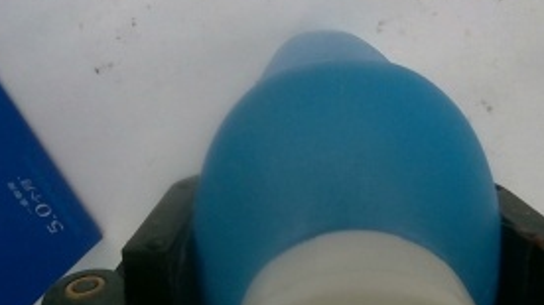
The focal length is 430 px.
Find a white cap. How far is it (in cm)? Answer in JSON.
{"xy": [389, 298], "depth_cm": 5.4}
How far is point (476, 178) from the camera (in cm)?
8.2
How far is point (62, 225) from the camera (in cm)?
21.5
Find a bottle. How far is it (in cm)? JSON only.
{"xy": [347, 219], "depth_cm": 7.1}
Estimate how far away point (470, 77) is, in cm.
20.3
